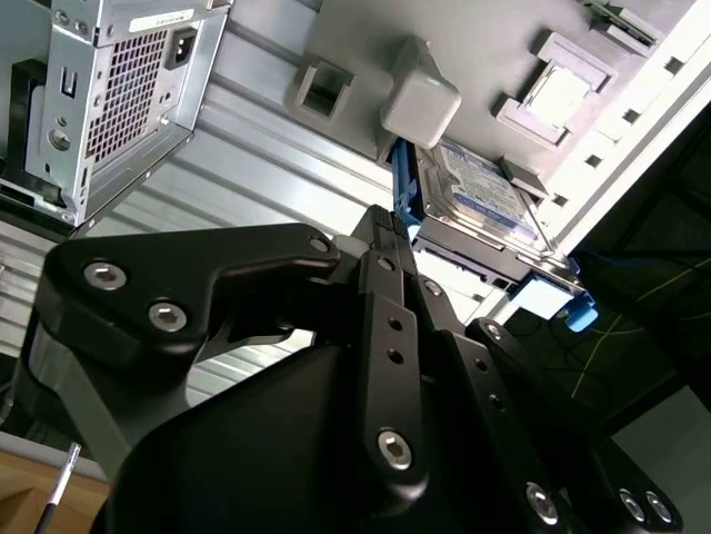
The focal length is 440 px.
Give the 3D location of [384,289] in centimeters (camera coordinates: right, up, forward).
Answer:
(0.8, -0.6, 11.1)

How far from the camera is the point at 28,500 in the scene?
890 mm

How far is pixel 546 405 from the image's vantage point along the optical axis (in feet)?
0.33

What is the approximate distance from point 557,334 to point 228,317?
1.57 meters

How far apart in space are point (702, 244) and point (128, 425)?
5.156 feet

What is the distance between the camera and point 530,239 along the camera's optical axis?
0.816 ft

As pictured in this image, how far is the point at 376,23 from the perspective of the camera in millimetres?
301

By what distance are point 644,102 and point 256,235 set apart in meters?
0.35

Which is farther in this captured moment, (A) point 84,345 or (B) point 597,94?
(B) point 597,94

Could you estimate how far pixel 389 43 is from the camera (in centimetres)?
30.8

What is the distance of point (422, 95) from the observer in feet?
0.63

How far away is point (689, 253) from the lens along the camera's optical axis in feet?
3.28

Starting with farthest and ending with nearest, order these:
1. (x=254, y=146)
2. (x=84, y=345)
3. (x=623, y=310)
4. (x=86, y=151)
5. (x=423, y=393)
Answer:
(x=623, y=310) > (x=254, y=146) > (x=86, y=151) > (x=423, y=393) > (x=84, y=345)

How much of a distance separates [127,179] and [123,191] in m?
0.01

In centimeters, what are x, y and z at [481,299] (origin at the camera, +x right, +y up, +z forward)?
(12.6, -3.5, 43.6)

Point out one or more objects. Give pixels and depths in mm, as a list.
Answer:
- disk [482,188]: 281 mm
- grey fixture plate [333,50]: 313 mm
- pale square post [419,106]: 196 mm

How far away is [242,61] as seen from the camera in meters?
0.33

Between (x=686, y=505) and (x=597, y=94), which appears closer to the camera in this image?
(x=597, y=94)
